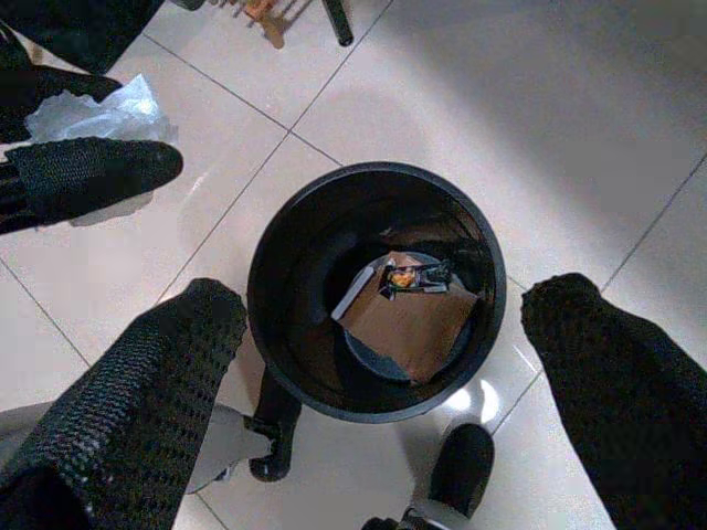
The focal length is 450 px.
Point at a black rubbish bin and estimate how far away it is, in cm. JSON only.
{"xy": [373, 209], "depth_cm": 53.2}
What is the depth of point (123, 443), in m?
0.058
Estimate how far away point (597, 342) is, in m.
0.078
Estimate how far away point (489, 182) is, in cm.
65.0
